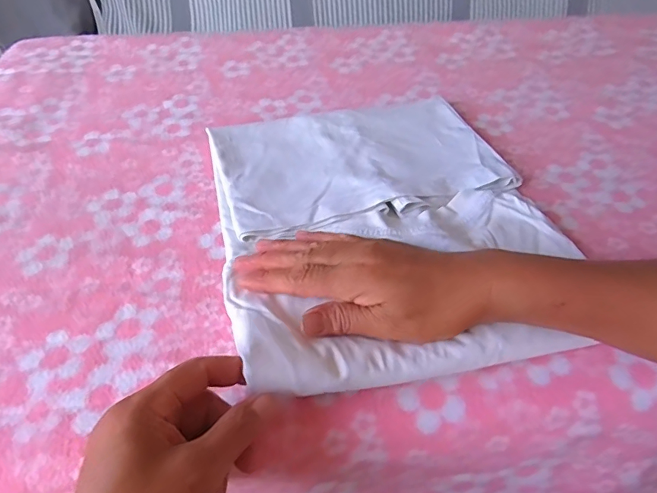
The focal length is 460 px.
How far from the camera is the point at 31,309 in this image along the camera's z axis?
342 millimetres

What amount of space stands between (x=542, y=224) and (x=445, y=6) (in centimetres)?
112.2

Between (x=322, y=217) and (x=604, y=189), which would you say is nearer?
(x=322, y=217)

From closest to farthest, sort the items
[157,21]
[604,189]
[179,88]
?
[604,189], [179,88], [157,21]

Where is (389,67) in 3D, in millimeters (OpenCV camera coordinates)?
(83, -241, 625)

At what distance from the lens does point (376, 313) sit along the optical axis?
29.5cm

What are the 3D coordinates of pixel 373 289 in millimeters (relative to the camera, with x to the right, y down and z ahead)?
(29, 27, 296)

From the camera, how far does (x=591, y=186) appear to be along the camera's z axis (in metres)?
0.460

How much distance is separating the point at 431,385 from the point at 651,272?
0.156 metres

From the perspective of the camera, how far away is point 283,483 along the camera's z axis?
29.8 cm

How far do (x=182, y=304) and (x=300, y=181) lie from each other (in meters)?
0.161

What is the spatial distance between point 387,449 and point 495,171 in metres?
0.276

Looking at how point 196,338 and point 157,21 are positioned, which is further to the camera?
point 157,21

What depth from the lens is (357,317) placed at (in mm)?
297

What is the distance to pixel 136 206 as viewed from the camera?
42.3 cm

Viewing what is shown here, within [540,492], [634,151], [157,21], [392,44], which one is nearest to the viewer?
[540,492]

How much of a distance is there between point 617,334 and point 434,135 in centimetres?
27.6

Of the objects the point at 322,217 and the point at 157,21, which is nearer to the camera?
the point at 322,217

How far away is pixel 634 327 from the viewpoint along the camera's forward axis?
0.933 ft

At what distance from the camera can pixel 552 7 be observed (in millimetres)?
1310

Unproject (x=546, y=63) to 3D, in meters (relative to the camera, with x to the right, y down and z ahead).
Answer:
(0.297, -0.249, 0.633)

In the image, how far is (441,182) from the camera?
435 millimetres
